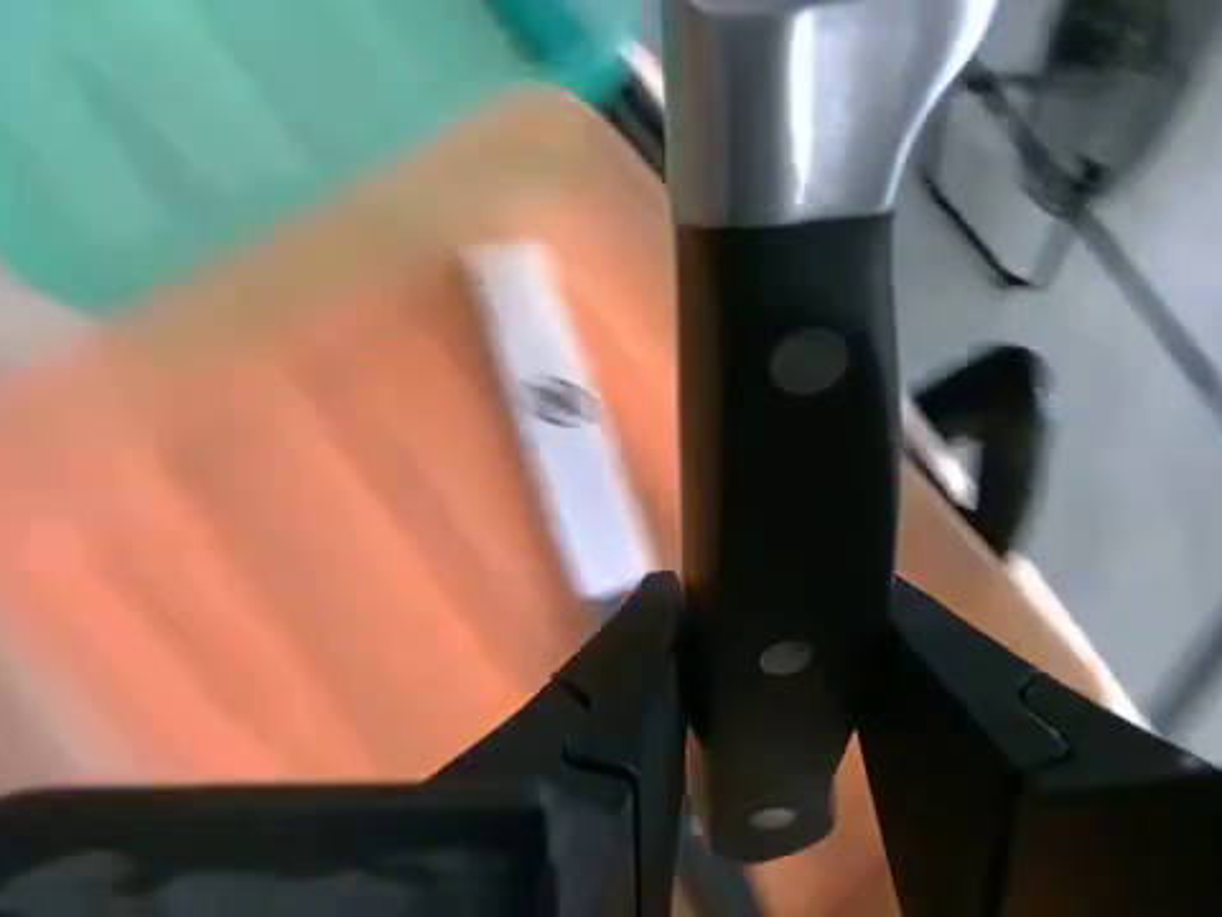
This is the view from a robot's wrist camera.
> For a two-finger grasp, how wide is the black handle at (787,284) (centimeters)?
2.0 cm
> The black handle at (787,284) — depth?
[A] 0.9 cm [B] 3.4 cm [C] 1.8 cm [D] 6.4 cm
D
